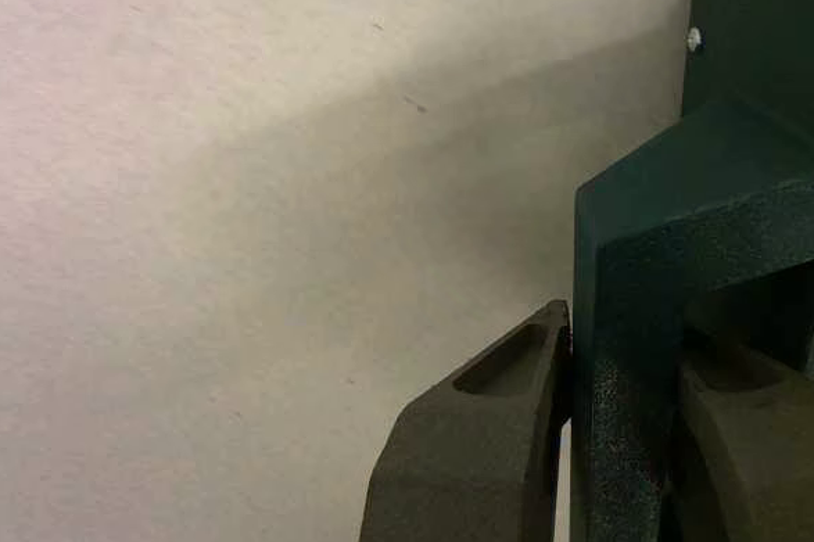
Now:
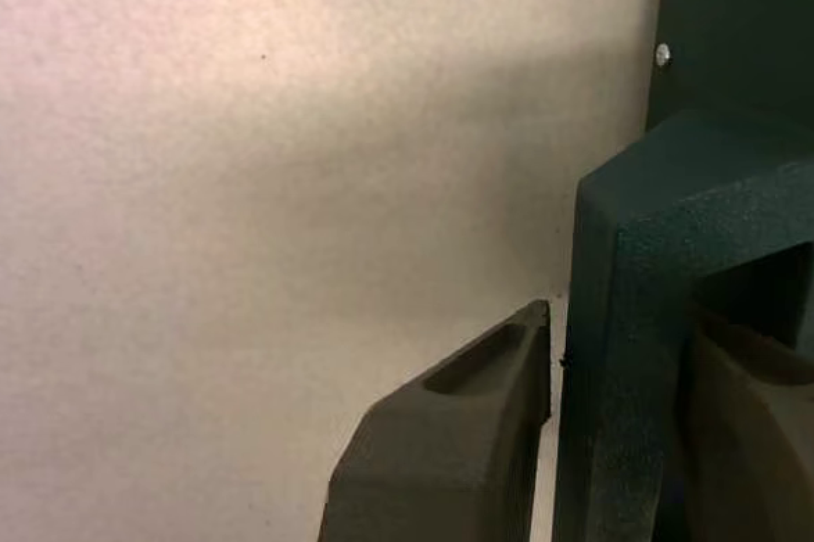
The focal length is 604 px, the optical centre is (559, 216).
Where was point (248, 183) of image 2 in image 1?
[57, 60]
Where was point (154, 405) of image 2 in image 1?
[99, 311]
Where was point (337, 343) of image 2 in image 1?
[238, 216]
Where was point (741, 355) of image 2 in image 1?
on the gripper
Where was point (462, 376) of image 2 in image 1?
on the gripper
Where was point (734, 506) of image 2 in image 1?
on the gripper
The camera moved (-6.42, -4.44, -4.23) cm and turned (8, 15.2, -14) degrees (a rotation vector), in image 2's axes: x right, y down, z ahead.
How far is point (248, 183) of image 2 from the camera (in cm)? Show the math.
Same point in image 1: (57, 60)
Lens distortion: small
With the camera's turn undone = (57, 60) rotated by (-8, -15.2, 14) degrees = (-195, -54)
Parallax in x = -195 - 248 = -443 px
Pixels from centre = -195 - 559 = -754 px
Depth = (focal length * move right - pixels from centre * move ahead) / parallax = (604 * (-6.42) - (-754) * (-4.23)) / (-443) = (-3877.68 - 3189.42) / (-443) = -7067.1 / (-443) = 16.0 cm
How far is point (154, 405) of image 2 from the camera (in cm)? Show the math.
Same point in image 1: (99, 311)
Lens distortion: small
With the camera's turn undone = (99, 311) rotated by (-8, -15.2, 14) degrees = (-270, 265)
Parallax in x = -270 - 154 = -424 px
Pixels from centre = -270 - 559 = -829 px
Depth = (focal length * move right - pixels from centre * move ahead) / parallax = (604 * (-6.42) - (-829) * (-4.23)) / (-424) = (-3877.68 - 3506.67) / (-424) = -7384.35 / (-424) = 17.4 cm
